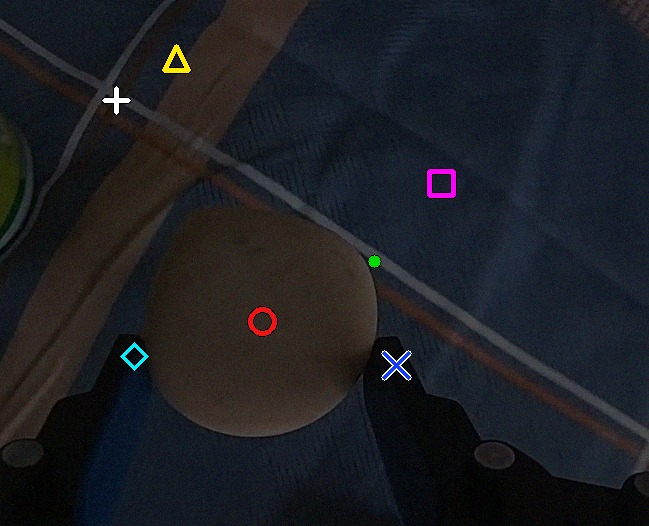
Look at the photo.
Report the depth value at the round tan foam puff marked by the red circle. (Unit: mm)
107 millimeters
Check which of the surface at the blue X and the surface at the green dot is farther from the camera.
the surface at the green dot
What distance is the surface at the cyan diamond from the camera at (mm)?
104 millimeters
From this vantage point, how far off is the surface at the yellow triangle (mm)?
174 millimeters
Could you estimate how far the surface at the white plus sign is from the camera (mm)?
171 millimeters
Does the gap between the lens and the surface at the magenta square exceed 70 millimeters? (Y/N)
Y
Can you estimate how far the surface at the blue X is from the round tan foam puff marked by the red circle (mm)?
27 millimeters
